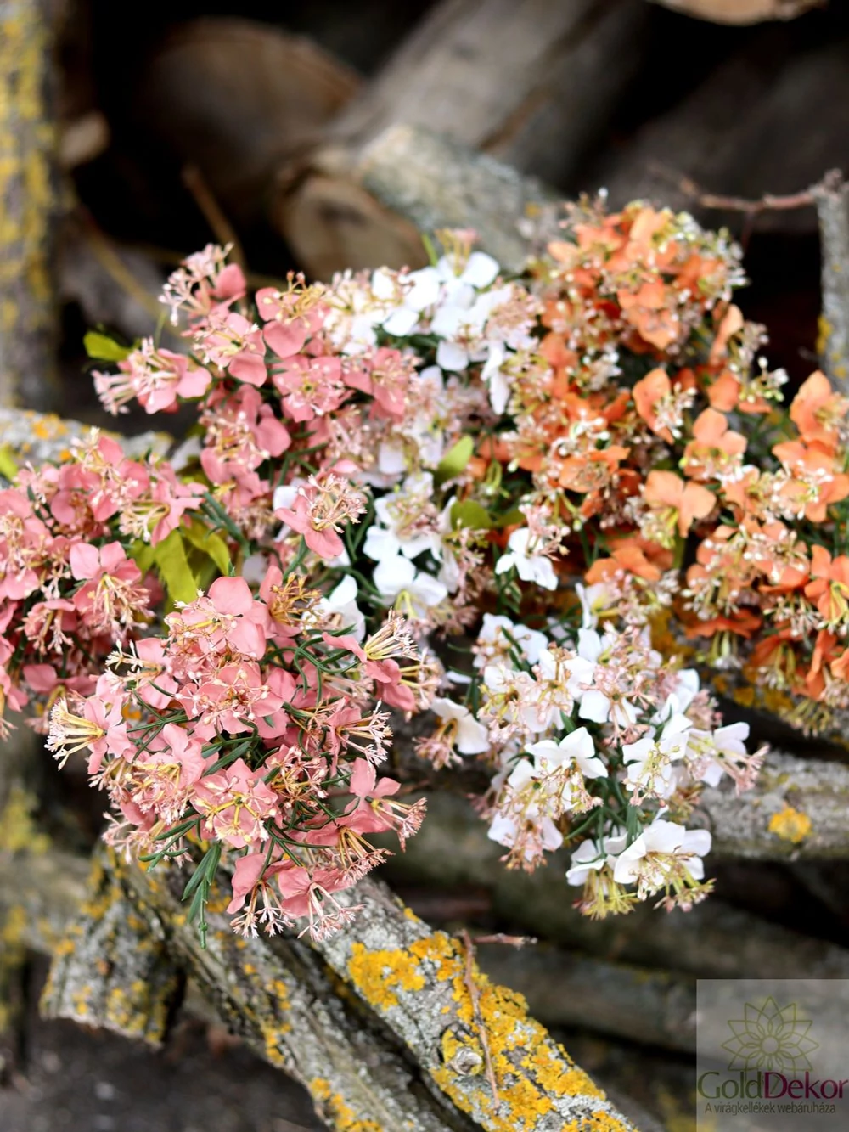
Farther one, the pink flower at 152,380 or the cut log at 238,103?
Of the pink flower at 152,380 and the cut log at 238,103, the more distant from the viewpoint is the cut log.

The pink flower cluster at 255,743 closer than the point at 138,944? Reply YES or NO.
YES

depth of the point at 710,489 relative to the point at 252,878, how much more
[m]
Subtracting the depth of the point at 252,878 from that of the point at 710,489 gives 0.087 meters.

